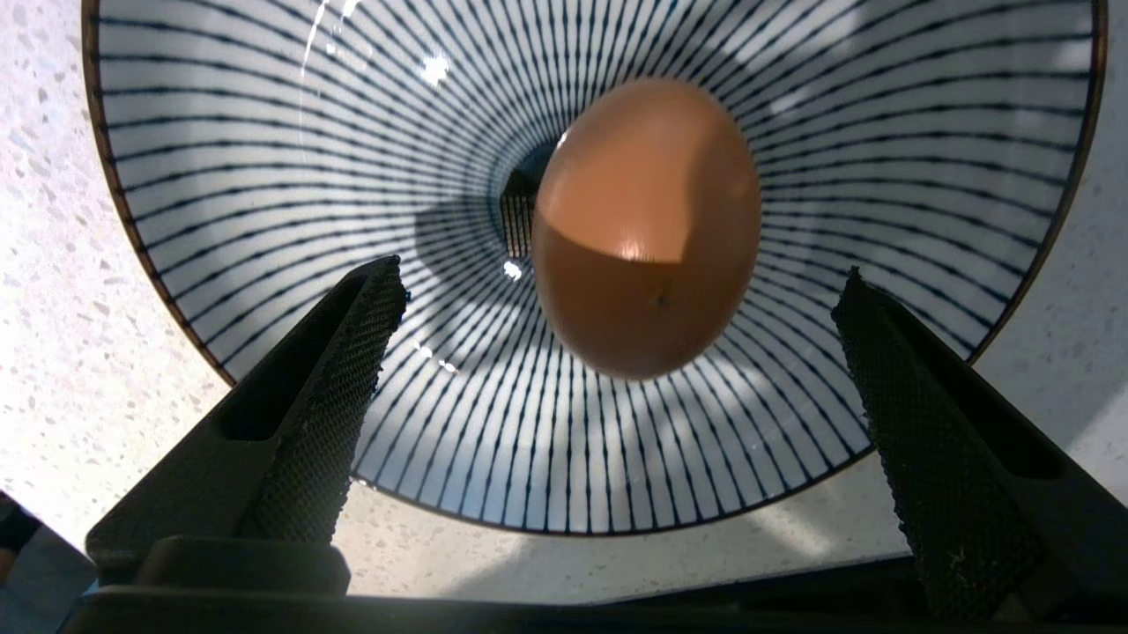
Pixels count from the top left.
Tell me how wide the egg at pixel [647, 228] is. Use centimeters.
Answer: 3.9 centimeters
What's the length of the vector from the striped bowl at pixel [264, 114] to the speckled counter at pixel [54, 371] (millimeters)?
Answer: 125 millimeters
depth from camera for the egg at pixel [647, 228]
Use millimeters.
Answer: 91 millimeters
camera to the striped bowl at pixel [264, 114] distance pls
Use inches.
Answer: 4.6 inches
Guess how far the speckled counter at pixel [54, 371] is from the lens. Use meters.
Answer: 0.173 meters
